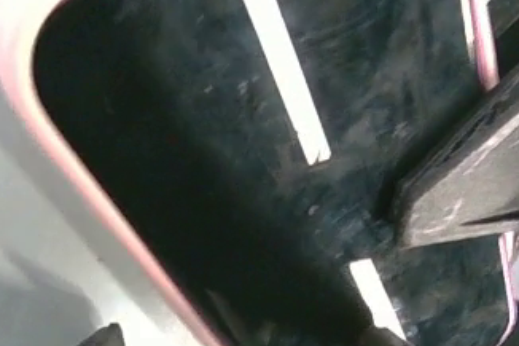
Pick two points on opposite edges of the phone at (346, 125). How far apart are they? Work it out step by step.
True span ≈ 7.5 cm
Opposite edges: (152, 255), (486, 32)
Span in pixels = √((486 - 152)² + (255 - 32)²) = 402 px
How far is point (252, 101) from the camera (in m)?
0.103
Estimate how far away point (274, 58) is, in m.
0.101
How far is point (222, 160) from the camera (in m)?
0.106
